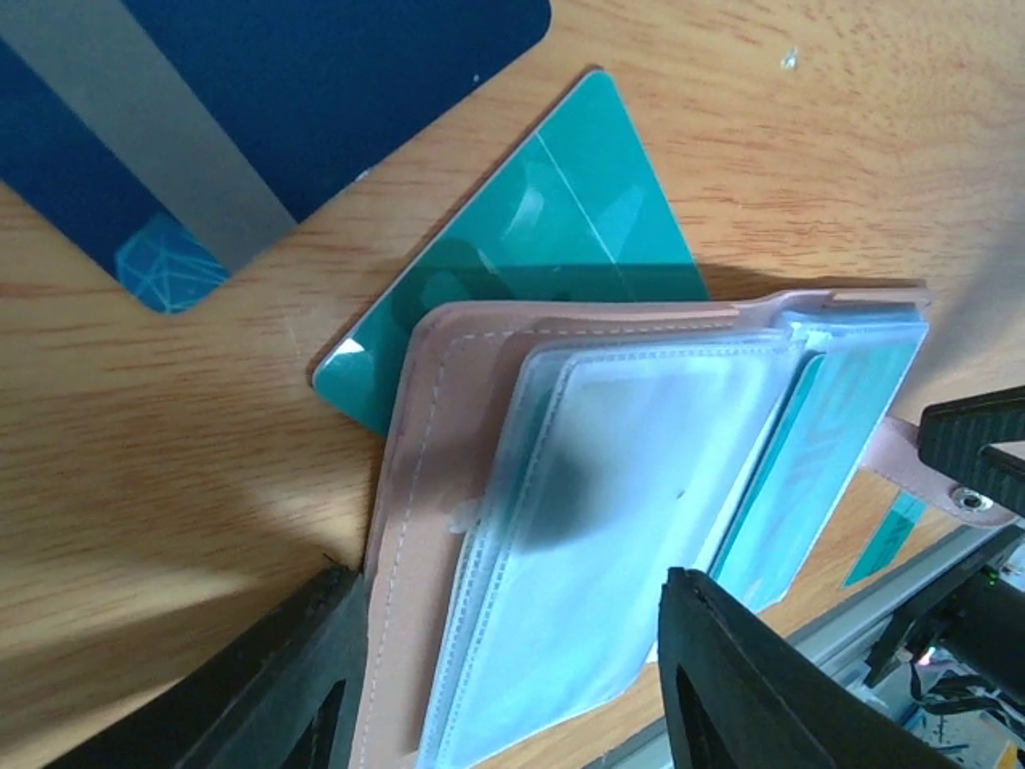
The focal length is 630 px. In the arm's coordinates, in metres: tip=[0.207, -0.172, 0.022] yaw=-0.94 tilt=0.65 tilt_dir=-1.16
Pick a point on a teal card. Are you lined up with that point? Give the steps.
Teal card: at (570, 223)
Where the gripper would land if lowered straight down: (490, 577)
Error right in the image ~ 0.020 m
Error up in the image ~ 0.051 m
Image right, in the arm's axes = (cos(yaw), sin(yaw)) = (cos(-0.94), sin(-0.94)) = (0.590, -0.808)
Image up, in the arm's axes = (-sin(yaw), cos(yaw)) = (0.808, 0.590)
Move = error right * image right + error up * image up = 0.020 * (0.590, -0.808) + 0.051 * (0.808, 0.590) = (0.053, 0.014) m
Goal = tip + move = (0.207, -0.172) + (0.053, 0.014) = (0.260, -0.158) m
Length of the move = sqrt(0.053**2 + 0.014**2) = 0.055 m
Lined up (within 0.02 m)? 0.055 >= 0.02, so no
